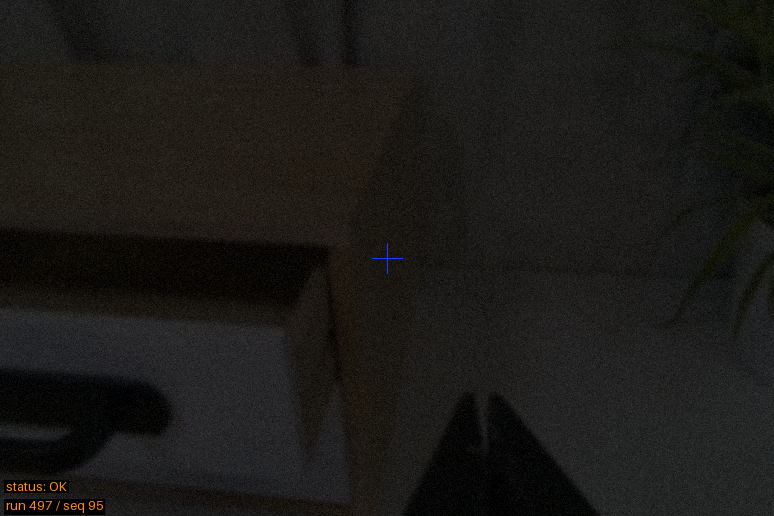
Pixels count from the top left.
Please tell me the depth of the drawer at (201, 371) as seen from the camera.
~252 mm.

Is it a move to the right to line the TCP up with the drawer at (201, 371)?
No.

